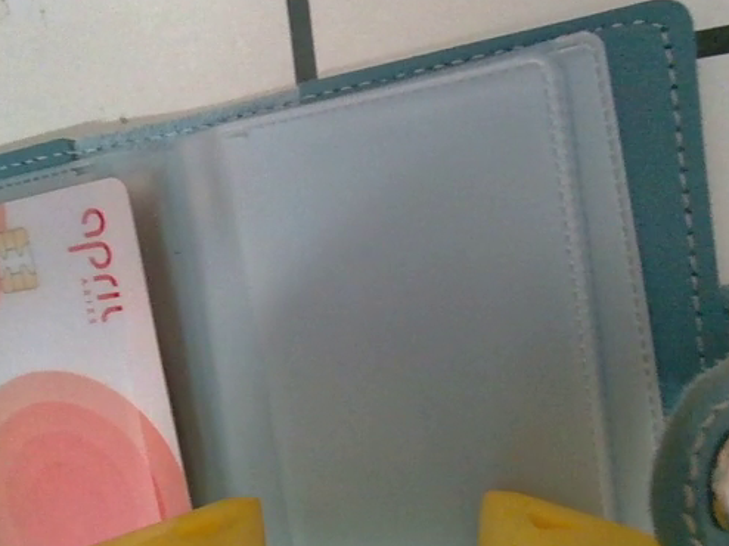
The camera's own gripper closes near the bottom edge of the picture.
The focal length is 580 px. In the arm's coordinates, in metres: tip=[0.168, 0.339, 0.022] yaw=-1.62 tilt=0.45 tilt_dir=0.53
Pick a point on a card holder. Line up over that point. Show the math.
Card holder: pixel (403, 294)
Going straight down, the gripper lands at: (381, 511)
Offset right in the picture: about 0.004 m
Offset up in the picture: about 0.037 m
Picture right, in the arm's axes = (cos(yaw), sin(yaw)) = (cos(-1.62), sin(-1.62)) = (-0.049, -0.999)
Picture up, in the arm's axes = (-sin(yaw), cos(yaw)) = (0.999, -0.049)
Move = offset right * picture right + offset up * picture up = 0.004 * (-0.049, -0.999) + 0.037 * (0.999, -0.049) = (0.037, -0.006) m
New position = tip + move = (0.168, 0.339) + (0.037, -0.006) = (0.205, 0.333) m
Length of the move = sqrt(0.037^2 + (-0.006)^2) = 0.037 m
Lined up to begin with (within 0.02 m)? 0.037 >= 0.02, so no
